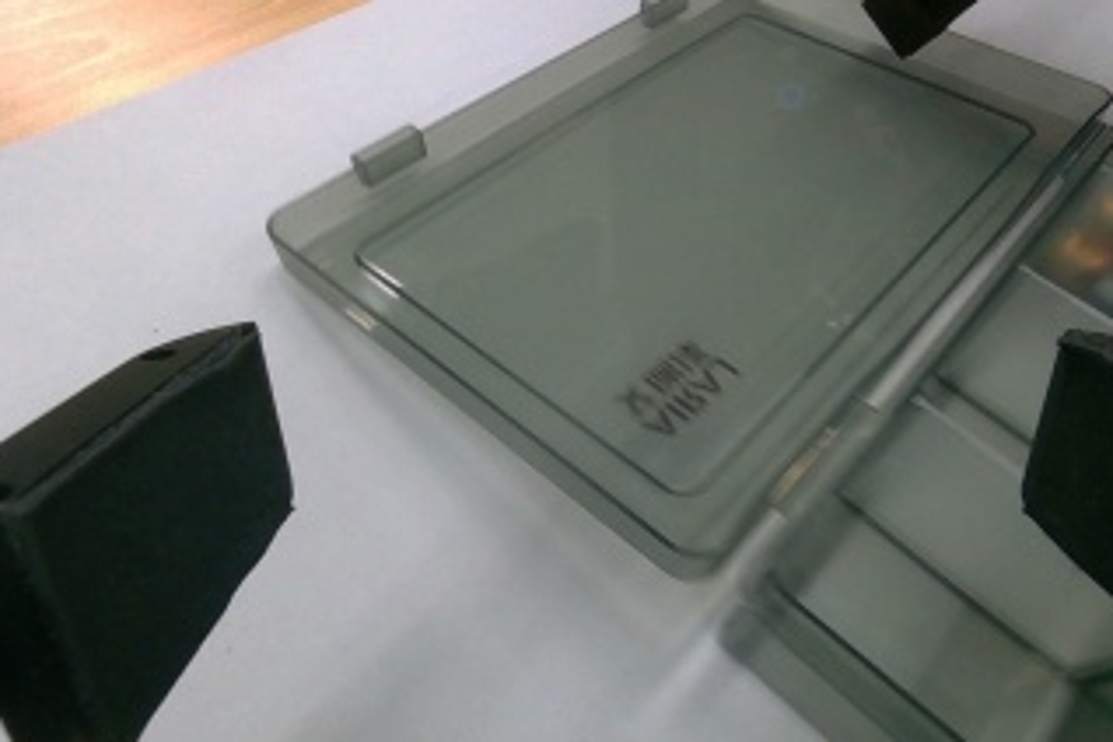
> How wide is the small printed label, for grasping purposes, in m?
Somewhere near 0.017m.
